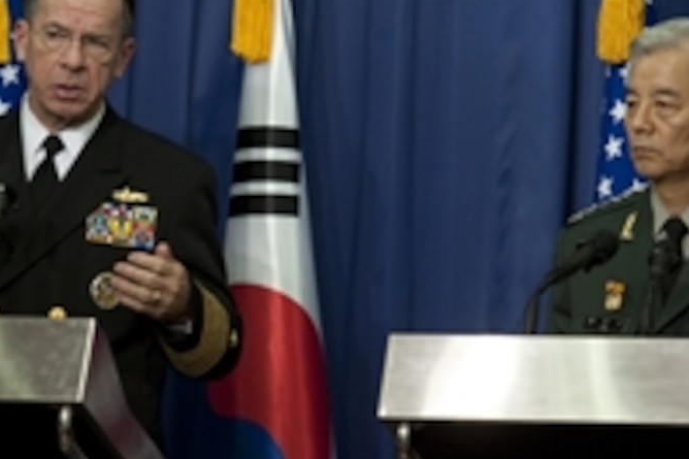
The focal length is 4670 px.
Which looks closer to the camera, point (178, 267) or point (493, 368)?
point (493, 368)

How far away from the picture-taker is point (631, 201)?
30.9 feet

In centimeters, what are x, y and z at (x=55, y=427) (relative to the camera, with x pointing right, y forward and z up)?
(-45, 731, -31)

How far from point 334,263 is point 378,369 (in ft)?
0.94

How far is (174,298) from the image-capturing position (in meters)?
8.44

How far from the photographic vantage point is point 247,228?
10.9 m

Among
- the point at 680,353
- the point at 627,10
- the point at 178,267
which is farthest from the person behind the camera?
the point at 627,10

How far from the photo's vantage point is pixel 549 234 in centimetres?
1097

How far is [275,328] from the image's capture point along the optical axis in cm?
1069

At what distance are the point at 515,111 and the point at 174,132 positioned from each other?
2.87 ft

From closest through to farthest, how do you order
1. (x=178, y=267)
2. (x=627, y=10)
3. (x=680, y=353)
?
(x=680, y=353)
(x=178, y=267)
(x=627, y=10)

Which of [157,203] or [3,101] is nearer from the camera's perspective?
[157,203]

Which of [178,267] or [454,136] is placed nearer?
[178,267]

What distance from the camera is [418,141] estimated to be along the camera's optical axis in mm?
11416

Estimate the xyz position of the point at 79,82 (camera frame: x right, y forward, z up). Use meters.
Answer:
(-0.54, 9.46, 0.30)

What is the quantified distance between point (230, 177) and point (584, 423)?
445 cm

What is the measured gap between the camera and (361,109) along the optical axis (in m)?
11.5

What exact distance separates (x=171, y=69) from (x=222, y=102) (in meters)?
0.18

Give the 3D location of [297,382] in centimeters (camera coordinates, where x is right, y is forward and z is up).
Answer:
(-11, 1064, -35)

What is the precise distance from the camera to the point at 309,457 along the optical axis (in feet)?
34.7

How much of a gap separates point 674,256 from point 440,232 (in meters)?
3.07

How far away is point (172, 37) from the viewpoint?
11.6m

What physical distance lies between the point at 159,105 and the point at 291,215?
826 millimetres
